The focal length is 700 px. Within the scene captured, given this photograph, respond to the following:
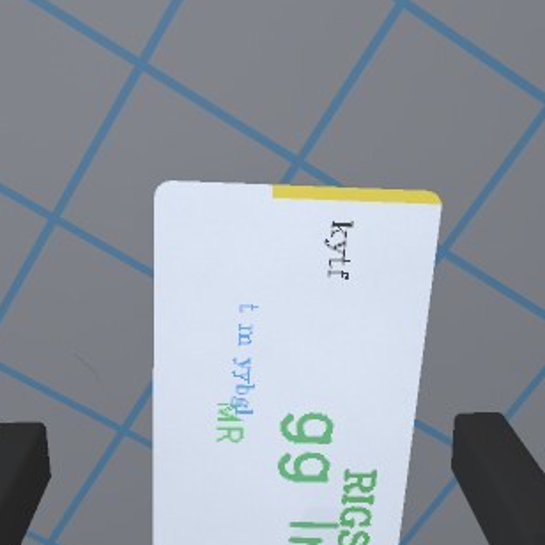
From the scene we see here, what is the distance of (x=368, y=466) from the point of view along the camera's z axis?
5.94 inches

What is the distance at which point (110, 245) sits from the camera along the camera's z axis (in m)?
0.132

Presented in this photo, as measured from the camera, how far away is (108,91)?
0.122 m

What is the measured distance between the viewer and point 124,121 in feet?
0.407

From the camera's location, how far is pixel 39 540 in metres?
0.155

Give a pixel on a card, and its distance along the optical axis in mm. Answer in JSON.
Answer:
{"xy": [287, 368], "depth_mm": 142}

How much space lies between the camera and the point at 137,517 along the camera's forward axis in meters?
0.154

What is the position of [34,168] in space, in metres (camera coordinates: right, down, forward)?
(-0.044, -0.019, 0.126)

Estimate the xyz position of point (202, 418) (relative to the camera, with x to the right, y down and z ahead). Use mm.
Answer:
(-15, 30, 145)

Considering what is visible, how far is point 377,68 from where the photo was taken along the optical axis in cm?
12.3

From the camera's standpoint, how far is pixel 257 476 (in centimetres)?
15.0
